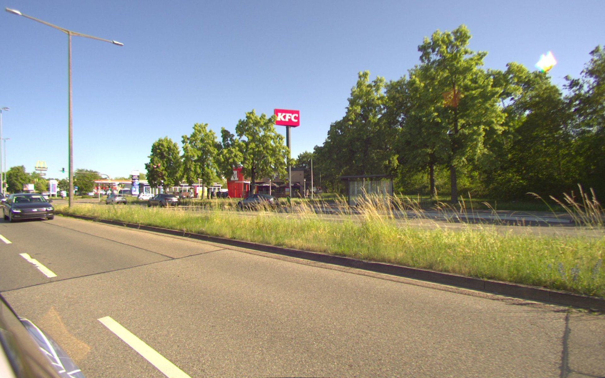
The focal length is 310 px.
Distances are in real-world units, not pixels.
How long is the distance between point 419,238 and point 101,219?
14853 millimetres

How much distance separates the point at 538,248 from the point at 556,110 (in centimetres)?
2239

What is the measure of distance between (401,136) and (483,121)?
7262 mm

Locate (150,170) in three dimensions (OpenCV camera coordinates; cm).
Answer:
(-2700, -309, 5774)

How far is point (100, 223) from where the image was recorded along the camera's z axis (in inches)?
576

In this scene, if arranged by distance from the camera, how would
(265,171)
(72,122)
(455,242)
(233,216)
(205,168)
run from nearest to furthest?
(455,242) < (233,216) < (72,122) < (265,171) < (205,168)

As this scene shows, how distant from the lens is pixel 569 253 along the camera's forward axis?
4862 mm

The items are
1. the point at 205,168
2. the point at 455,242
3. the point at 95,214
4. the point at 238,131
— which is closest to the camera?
the point at 455,242

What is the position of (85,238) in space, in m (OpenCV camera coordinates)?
(-6.83, 1.57, 10.09)

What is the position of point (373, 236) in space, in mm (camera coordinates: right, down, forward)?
(1765, 1101, 7360)

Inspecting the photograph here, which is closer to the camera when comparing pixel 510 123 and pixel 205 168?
pixel 510 123

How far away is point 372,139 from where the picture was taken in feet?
93.1

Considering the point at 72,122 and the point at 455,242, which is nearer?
the point at 455,242

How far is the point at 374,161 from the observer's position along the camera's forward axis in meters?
28.2

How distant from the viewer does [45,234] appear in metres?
11.2

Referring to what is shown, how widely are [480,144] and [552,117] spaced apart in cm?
641

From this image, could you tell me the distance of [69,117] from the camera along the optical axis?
67.8 ft

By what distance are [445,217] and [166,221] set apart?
14495 millimetres

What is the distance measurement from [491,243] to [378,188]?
19.2 m

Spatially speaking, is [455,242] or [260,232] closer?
[455,242]

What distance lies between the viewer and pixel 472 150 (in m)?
20.1

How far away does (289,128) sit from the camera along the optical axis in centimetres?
5256

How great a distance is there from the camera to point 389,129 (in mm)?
28449
